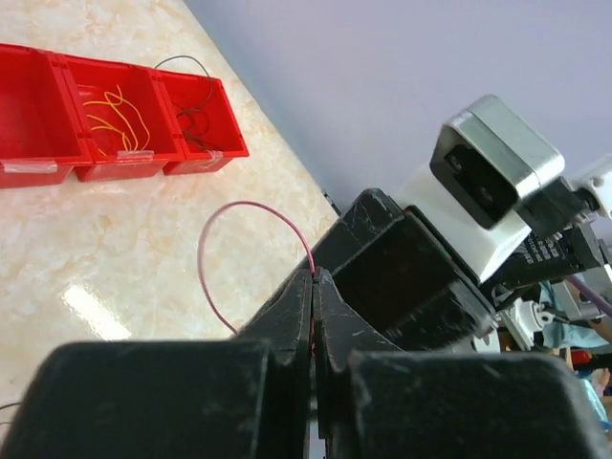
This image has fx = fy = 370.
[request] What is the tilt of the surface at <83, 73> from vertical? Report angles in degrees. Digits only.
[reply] 7
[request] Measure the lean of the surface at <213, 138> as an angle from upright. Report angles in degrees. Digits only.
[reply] 10
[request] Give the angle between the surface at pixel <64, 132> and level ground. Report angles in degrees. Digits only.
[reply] 87
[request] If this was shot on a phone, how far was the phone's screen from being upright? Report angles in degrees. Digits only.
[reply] 40
